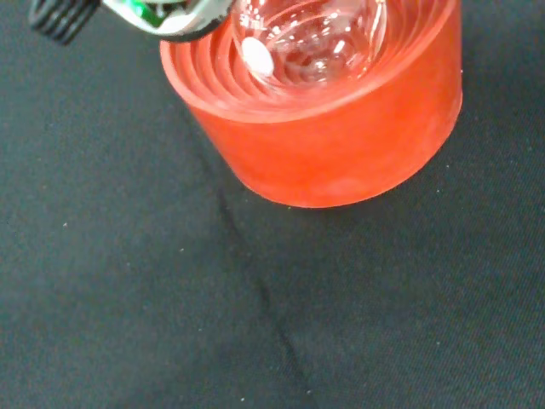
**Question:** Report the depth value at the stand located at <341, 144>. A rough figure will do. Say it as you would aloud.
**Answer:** fifteen centimetres

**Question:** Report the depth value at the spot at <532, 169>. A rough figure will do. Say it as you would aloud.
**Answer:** seventeen centimetres

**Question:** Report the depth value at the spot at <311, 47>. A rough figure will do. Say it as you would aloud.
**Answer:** sixteen centimetres

